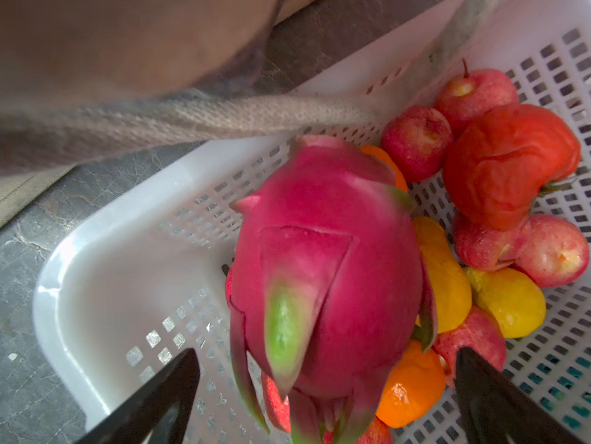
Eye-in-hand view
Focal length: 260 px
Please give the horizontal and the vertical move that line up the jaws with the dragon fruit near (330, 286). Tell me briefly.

Approximately 0.4 cm right and 3.1 cm up.

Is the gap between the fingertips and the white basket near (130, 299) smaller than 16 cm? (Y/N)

Y

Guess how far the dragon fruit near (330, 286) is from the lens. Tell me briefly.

About 8.3 cm.

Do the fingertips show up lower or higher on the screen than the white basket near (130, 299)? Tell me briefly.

In the picture, the fingertips appear lower than the white basket near (130, 299).

